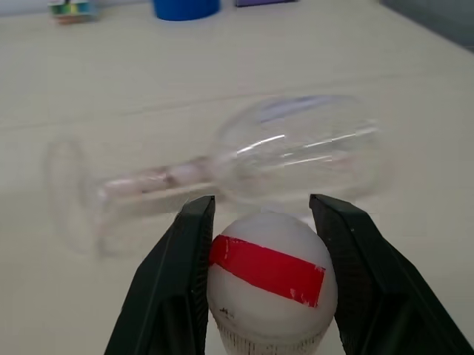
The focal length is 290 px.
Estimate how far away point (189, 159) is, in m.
0.219
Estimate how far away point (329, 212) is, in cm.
8.2
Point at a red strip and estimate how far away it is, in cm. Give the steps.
Position in the image: (274, 271)
Opposite edges: (211, 248), (320, 288)
Apparent size = √((320 − 211)² + (288 − 248)²) = 116 px
Physical size ≈ 2.9 cm
Distance = focal length × physical size ÷ apparent size = 290 × 2.9 ÷ 116 = 7.2 cm
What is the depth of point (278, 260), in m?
0.069
